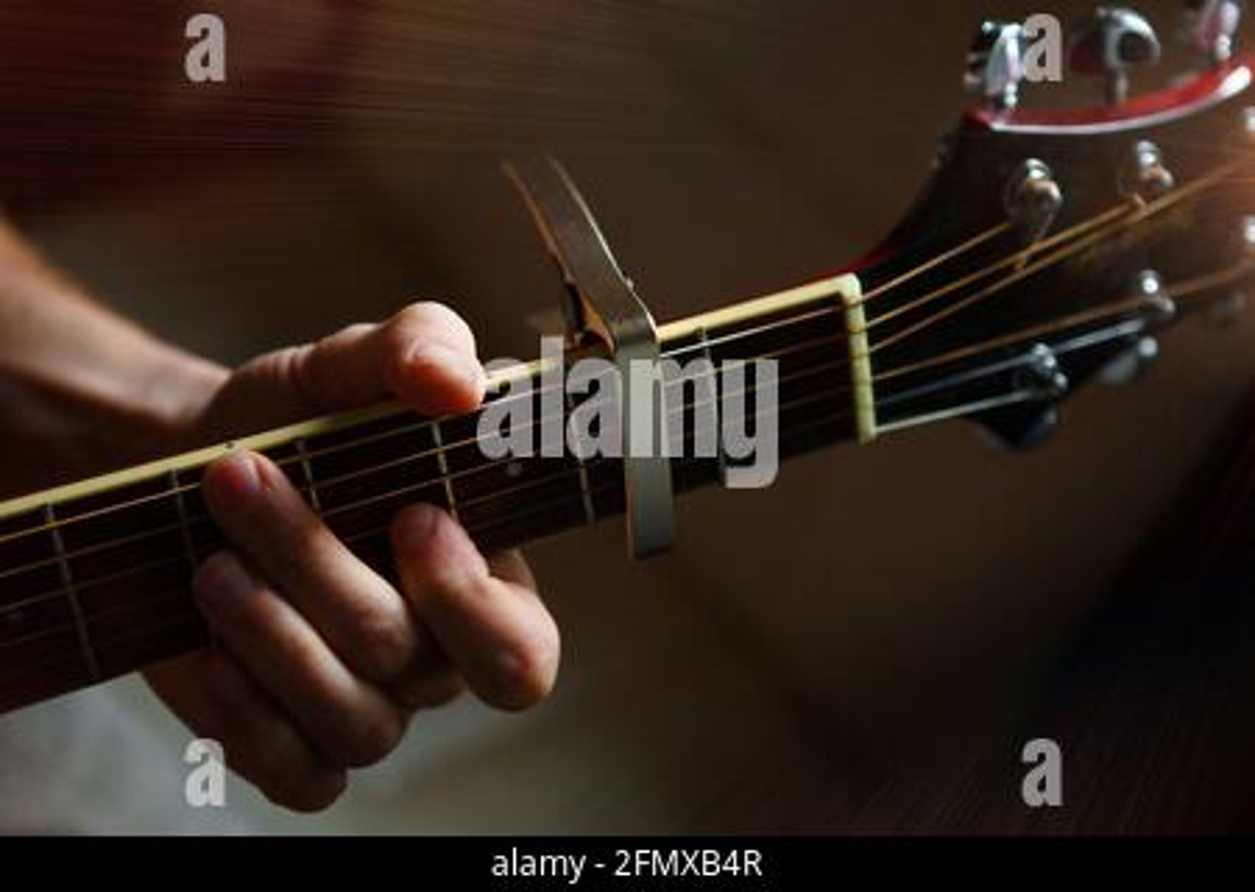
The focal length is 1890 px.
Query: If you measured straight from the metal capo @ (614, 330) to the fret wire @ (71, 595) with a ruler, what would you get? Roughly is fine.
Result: Approx. 15 cm
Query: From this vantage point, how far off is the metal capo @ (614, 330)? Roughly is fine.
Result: Approx. 47 cm
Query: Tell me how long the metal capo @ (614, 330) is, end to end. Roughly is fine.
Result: Approx. 11 cm
